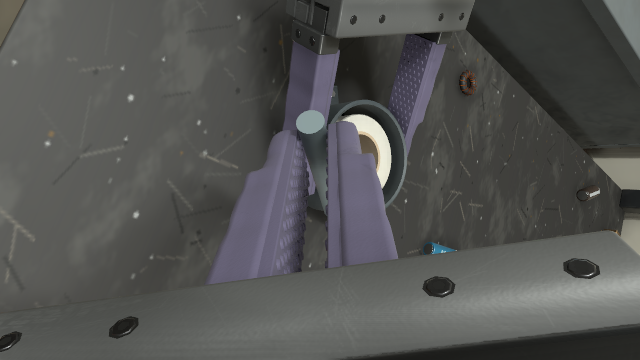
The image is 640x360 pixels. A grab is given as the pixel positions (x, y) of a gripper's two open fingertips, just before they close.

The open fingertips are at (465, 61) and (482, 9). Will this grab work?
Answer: No

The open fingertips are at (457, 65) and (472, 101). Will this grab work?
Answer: No

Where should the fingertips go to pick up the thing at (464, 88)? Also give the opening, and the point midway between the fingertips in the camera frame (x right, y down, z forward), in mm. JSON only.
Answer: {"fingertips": [[455, 96], [474, 71]], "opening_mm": 42, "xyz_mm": [145, -96, 446]}

